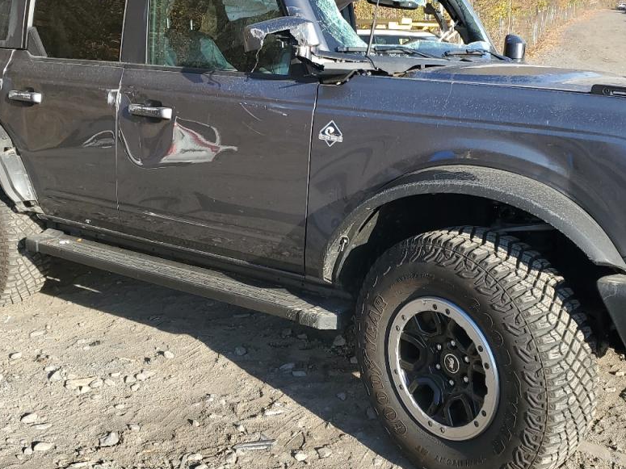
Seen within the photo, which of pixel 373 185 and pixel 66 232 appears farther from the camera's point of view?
pixel 66 232

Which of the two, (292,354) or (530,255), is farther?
(292,354)

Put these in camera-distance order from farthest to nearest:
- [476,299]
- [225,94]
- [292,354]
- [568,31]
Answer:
[568,31], [292,354], [225,94], [476,299]

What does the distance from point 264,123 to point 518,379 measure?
154cm

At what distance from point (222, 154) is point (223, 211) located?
27cm

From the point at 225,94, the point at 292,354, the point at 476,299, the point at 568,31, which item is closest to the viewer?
the point at 476,299

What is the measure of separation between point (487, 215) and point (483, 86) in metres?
0.61

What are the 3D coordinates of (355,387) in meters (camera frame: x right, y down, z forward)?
(0.21, 0.76, 3.95)

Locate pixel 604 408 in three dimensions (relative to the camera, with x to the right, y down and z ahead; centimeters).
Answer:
(138, 82, 368)

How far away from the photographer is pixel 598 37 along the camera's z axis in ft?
141

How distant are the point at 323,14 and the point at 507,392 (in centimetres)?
183

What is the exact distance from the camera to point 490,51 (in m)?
4.46

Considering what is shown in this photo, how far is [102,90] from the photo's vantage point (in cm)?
414

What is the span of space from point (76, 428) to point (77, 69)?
1.88m

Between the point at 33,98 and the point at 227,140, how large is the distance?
1.49m

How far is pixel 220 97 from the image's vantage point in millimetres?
3614

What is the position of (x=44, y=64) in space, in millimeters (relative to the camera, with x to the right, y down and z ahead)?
(-1508, -957, 4506)

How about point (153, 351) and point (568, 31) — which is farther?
point (568, 31)

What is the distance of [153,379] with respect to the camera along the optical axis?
13.3ft

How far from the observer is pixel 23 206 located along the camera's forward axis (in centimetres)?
465

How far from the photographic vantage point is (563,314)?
111 inches

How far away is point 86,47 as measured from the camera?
431cm

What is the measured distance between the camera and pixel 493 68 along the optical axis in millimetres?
3689
